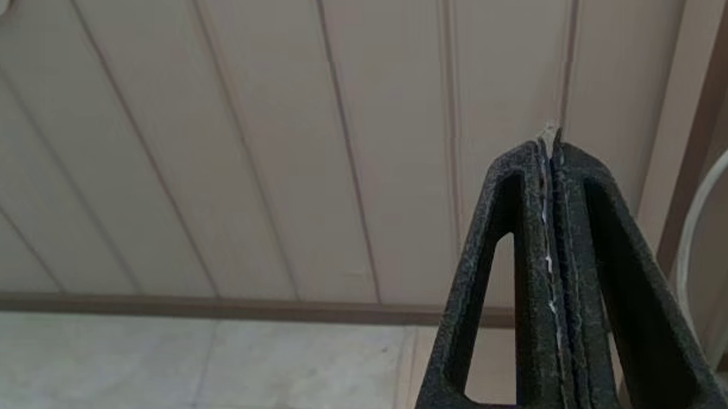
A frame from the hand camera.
pixel [366, 397] camera depth (millimetres) = 1008
further back: pixel [60, 83] or pixel [318, 383] = pixel [318, 383]
pixel [678, 150] camera range (millimetres) = 559
pixel [220, 231] z-depth (millimetres) = 965
range pixel [318, 383] to pixel [220, 231] (millimetres) = 242
pixel [171, 216] depth (from camera) (millimetres) = 956
